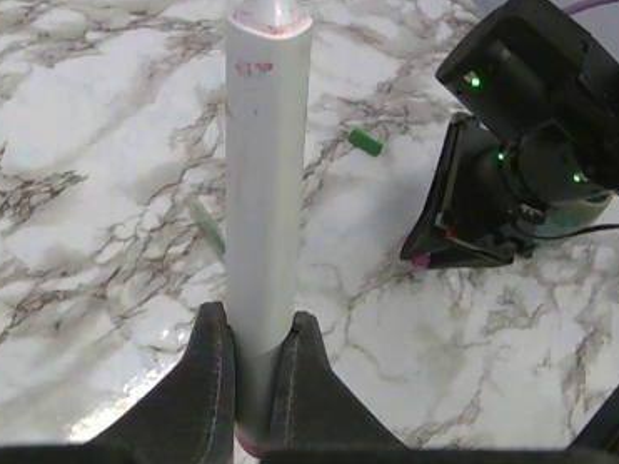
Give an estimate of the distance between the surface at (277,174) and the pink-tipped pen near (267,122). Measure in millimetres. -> approx. 9 millimetres
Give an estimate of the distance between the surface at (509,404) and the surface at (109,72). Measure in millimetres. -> approx. 417 millimetres
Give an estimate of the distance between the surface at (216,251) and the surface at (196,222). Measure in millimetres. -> approx. 26 millimetres
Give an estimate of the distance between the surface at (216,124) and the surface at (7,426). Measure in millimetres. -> approx. 281 millimetres
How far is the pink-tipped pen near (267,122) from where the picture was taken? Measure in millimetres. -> approx. 97 millimetres
